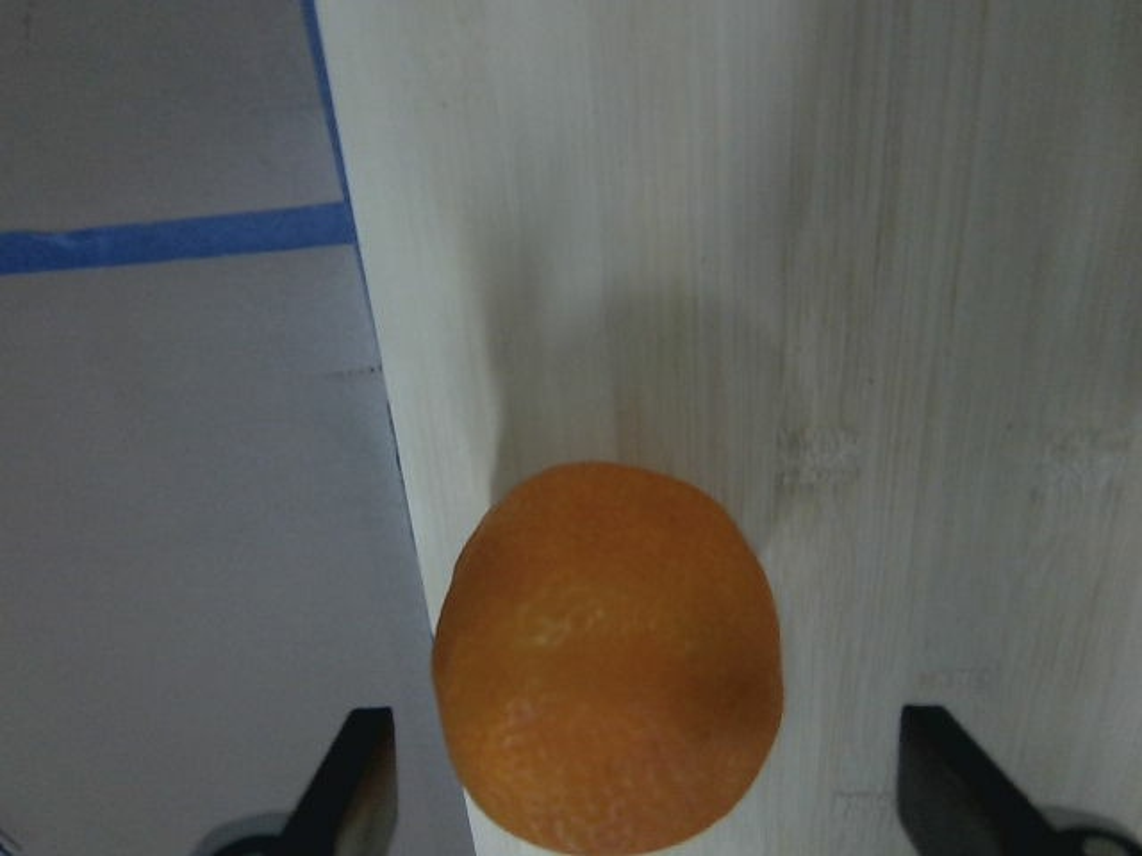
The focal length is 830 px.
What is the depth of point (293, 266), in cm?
19.7
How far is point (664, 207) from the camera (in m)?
0.174
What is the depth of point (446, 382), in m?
0.198
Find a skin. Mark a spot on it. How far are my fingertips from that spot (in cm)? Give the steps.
Where the fingertips would meet: pixel (639, 727), depth ~ 16.0 cm
Skin: pixel (643, 812), depth ~ 14.9 cm
Ahead = object depth - fingertip depth = 14.9 - 16.0 = -1.1 cm
Right of the fingertips ~ 0.0 cm
Down from the fingertips ~ 1.1 cm
Straight-line distance = sqrt(ahead**2 + right**2 + down**2) = sqrt((-1.1)**2 + 0.0**2 + 1.1**2) = 1.6 cm
